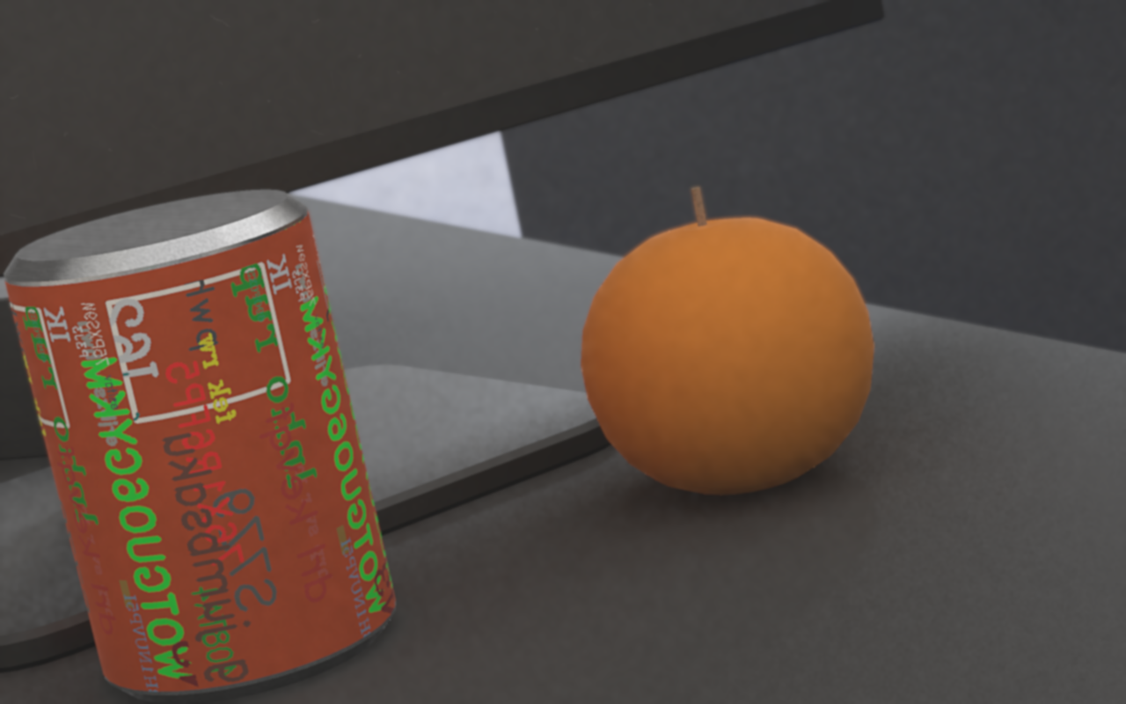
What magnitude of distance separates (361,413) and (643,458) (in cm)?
17.4

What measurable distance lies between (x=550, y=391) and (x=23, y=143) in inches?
7.11

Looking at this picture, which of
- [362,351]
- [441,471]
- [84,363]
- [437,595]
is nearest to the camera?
[84,363]

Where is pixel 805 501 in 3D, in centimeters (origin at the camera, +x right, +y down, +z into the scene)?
(6.3, 3.9, 66.5)

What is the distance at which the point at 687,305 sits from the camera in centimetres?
64.8

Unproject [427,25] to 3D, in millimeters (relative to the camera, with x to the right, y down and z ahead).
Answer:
(-43, -102, 800)

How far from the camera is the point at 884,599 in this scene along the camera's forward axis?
57.9cm

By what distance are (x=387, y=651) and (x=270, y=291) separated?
0.306 ft

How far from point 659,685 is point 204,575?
0.369 feet

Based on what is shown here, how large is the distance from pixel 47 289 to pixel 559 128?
1192 mm

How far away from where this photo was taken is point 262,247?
587 millimetres

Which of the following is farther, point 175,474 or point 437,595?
point 437,595

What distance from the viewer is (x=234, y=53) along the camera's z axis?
76.2 cm

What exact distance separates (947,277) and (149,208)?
78.3 cm

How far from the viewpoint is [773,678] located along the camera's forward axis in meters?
0.55

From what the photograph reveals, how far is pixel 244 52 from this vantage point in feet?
2.51

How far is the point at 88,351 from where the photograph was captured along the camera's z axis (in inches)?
22.91

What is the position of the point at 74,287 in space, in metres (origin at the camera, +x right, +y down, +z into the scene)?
(-0.111, -0.015, 0.578)

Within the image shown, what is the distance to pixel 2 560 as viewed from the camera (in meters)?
0.73

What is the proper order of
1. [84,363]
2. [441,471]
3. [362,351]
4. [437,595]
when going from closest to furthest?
1. [84,363]
2. [437,595]
3. [441,471]
4. [362,351]

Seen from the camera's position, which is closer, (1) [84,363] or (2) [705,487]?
(1) [84,363]

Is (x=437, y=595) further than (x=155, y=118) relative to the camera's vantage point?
No

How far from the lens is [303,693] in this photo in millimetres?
596
